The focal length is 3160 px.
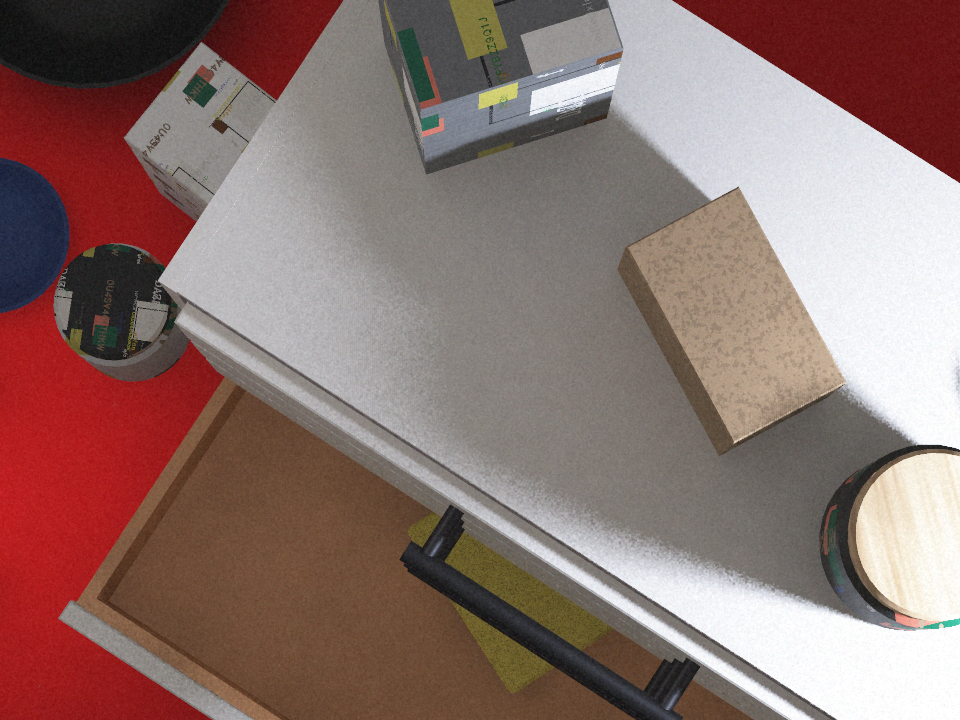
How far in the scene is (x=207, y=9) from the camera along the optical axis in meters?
1.911

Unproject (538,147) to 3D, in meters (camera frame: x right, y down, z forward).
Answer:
(0.027, -0.100, 1.484)

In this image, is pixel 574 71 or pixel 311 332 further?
pixel 311 332

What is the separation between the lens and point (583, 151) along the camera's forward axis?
1484 mm

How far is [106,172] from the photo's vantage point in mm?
1939

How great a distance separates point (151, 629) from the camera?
1.804m

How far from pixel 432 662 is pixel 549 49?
581mm

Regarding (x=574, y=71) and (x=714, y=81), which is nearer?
(x=574, y=71)

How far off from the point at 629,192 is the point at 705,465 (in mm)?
133

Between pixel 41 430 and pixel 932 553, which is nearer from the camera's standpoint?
pixel 932 553

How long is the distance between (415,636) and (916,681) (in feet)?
1.392

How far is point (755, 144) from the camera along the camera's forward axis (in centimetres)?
148.4

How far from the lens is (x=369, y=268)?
1478mm

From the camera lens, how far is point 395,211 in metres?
1.481

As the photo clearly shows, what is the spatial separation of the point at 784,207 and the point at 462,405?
17.7 cm

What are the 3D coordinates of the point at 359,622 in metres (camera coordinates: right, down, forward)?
(-0.069, 0.150, 1.812)

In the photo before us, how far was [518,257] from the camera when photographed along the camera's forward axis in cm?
147.9
